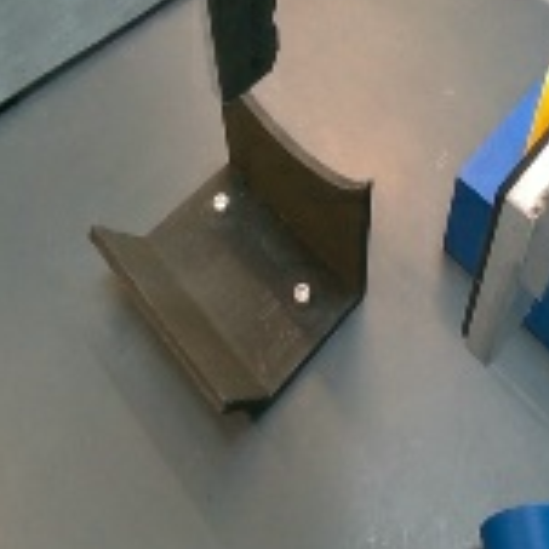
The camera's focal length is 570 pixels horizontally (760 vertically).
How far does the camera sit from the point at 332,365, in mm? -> It's about 321 millimeters away.
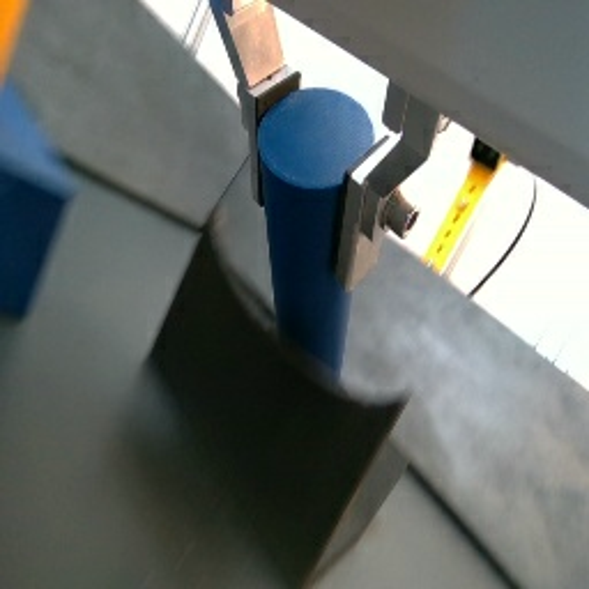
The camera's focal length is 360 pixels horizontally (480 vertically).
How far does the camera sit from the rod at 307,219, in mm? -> It's about 122 millimeters away.
